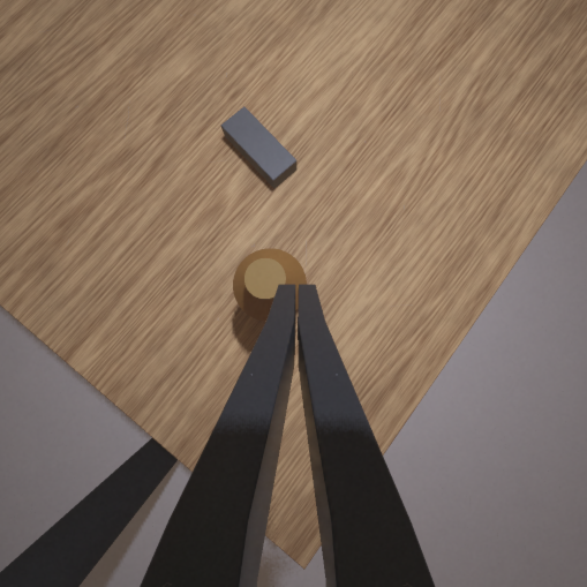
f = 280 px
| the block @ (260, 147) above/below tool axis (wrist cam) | up 4.3cm |
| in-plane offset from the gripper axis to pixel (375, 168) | right 9.8cm, up 1.6cm |
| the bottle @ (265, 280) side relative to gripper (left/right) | left |
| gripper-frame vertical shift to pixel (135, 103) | up 9.3cm |
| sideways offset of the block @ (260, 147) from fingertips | left 4.9cm |
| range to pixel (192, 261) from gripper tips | 27.6cm |
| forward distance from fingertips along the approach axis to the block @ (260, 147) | 28.6cm |
